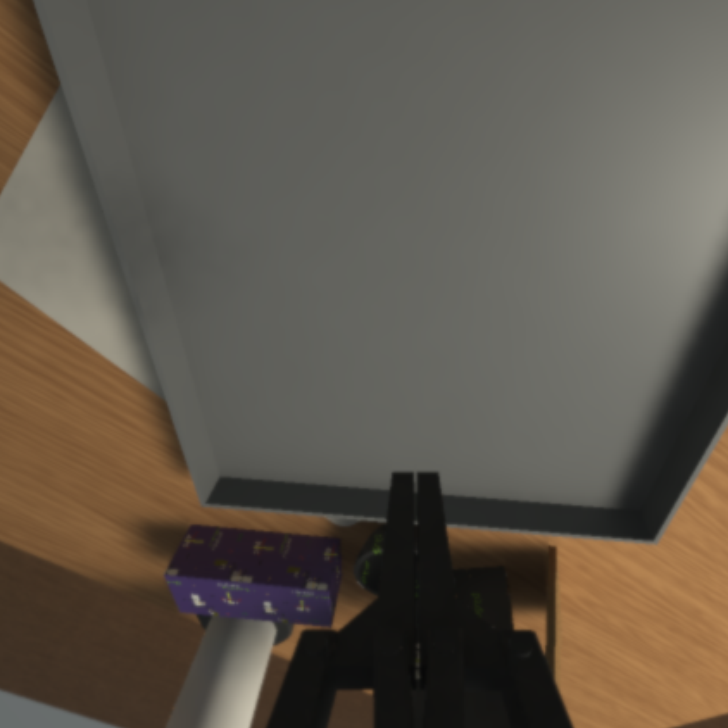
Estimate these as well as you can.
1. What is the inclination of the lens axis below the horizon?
56°
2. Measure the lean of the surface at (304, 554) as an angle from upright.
0°
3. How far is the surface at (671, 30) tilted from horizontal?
0°
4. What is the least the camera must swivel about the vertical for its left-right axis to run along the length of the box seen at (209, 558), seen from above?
0°
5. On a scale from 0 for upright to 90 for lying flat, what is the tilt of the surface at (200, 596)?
90°
